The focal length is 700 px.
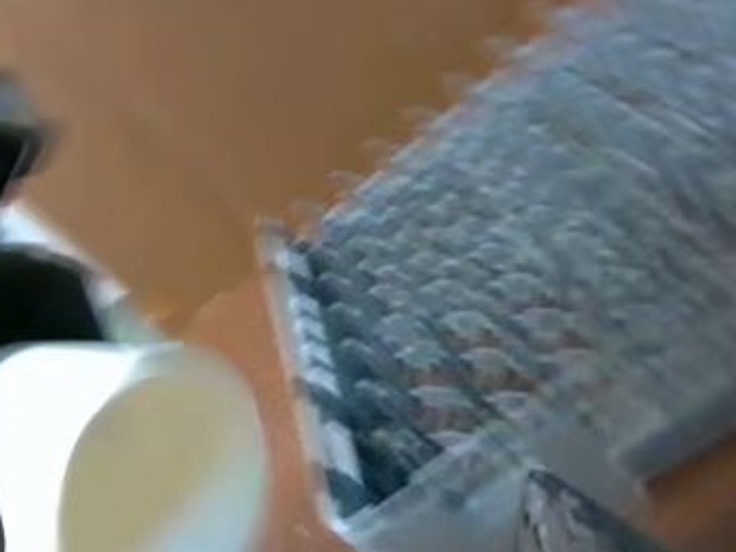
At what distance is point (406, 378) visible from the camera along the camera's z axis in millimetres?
633

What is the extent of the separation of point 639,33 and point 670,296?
0.334 m

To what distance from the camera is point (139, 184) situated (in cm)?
88.8

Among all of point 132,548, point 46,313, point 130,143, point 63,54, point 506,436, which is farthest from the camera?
point 130,143

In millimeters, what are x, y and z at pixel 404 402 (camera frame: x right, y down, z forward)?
(29, 108, 615)

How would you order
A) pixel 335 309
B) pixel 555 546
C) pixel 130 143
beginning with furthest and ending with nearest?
pixel 130 143 → pixel 335 309 → pixel 555 546

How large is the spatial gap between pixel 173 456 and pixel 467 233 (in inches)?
23.15

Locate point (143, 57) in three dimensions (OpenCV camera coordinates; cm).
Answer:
(-26.8, -26.3, 80.8)

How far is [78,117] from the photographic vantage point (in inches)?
32.60

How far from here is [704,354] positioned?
1.307ft

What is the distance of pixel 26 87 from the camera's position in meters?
0.796

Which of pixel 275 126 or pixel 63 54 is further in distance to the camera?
pixel 275 126

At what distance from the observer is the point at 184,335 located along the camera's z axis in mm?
997

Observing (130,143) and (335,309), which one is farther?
(130,143)

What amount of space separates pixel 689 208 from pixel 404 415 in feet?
0.882

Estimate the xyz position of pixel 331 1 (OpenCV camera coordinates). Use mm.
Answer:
(-45, -326, 833)

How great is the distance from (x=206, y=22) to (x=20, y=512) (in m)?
0.764

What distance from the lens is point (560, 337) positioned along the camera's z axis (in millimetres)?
569

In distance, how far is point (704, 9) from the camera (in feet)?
2.290

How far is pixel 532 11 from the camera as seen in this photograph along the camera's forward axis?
2.954 feet

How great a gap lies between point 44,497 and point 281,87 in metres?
0.789

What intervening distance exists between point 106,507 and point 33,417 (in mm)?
29

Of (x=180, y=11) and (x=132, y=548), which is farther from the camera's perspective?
(x=180, y=11)
